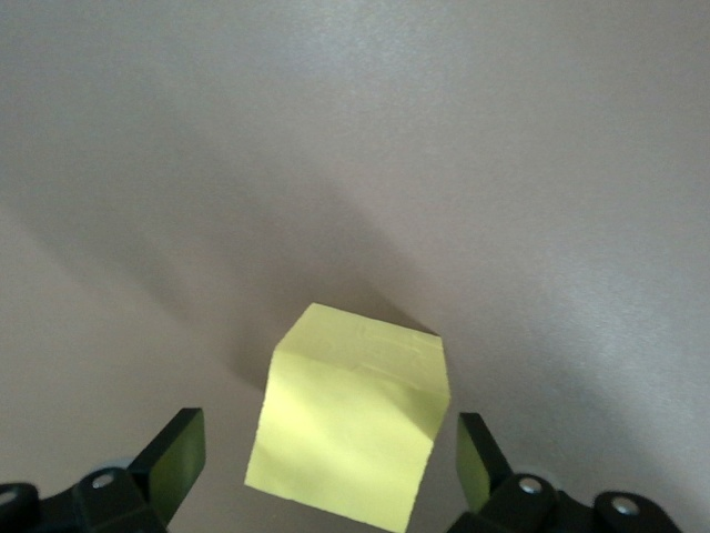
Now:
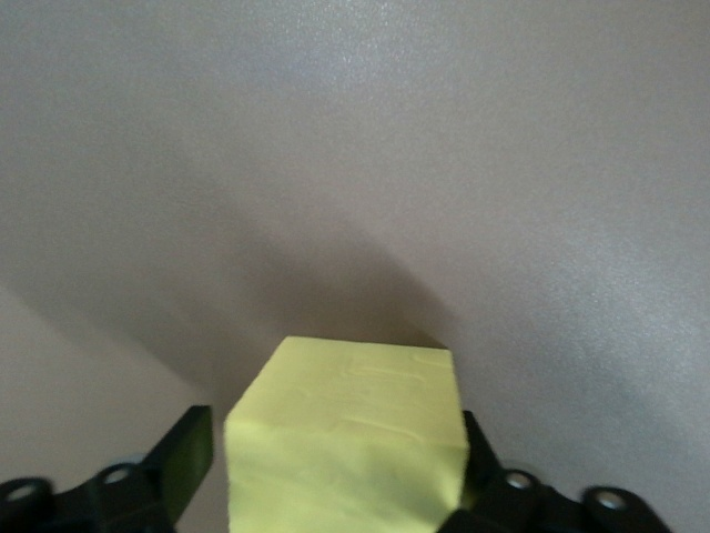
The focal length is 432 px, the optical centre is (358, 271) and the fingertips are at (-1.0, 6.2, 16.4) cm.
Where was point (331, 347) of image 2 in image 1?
[348, 316]
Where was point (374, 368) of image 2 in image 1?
[382, 337]
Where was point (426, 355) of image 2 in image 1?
[422, 337]
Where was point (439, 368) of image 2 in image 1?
[433, 347]
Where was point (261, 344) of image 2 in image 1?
[268, 334]
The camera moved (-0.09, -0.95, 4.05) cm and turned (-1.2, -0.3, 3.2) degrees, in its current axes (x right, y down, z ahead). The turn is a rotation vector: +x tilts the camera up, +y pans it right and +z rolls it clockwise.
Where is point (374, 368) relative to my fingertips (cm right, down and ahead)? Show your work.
Match in image 1: (382, 337)
Lens distortion: small
Without the rotation = (382, 337) rotated by (1.2, 0.3, -3.2) degrees = (388, 326)
Disparity in y = 326 - 368 = -42 px
Pixels from centre = 326 - 271 = 55 px
Depth = (focal length * move down - pixels from centre * move ahead) / disparity = (432 * (-0.95) - 55 * 4.05) / (-42) = (-410.4 - 222.75) / (-42) = -633.15 / (-42) = 15.1 cm
Right of the camera = (x - centre x) * depth / focal length = (374 - 358) * 15.1 / 432 = 0.6 cm
Down from the camera = (y - centre y) * depth / focal length = (368 - 271) * 15.1 / 432 = 3.4 cm
Offset = (right, down, depth) - fingertips = (0.6, 3.4, 15.1) - (-1.0, 6.2, 16.4) = (1.6, -2.8, -1.3) cm
If I closed now, would that point be between the fingertips? no
